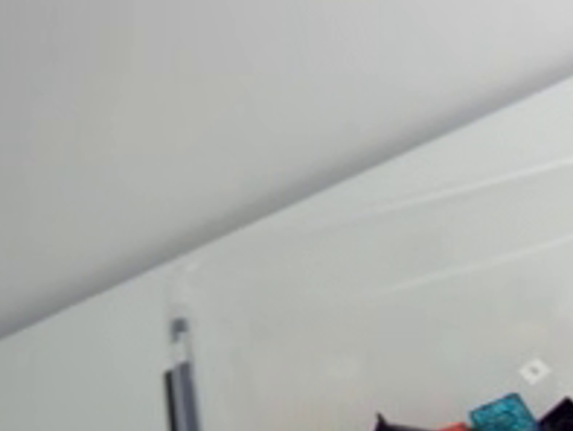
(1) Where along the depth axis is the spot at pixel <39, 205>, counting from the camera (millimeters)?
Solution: 491 mm from the camera.
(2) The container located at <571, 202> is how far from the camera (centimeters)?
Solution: Around 29.6 cm.
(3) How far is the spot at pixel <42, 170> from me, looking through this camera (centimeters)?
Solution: I'd say 48.0 cm.
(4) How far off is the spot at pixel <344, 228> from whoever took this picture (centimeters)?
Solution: Roughly 28.4 cm from the viewpoint.
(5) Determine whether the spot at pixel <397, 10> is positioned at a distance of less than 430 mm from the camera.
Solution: No.
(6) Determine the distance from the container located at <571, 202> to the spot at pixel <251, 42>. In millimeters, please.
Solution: approx 307 mm
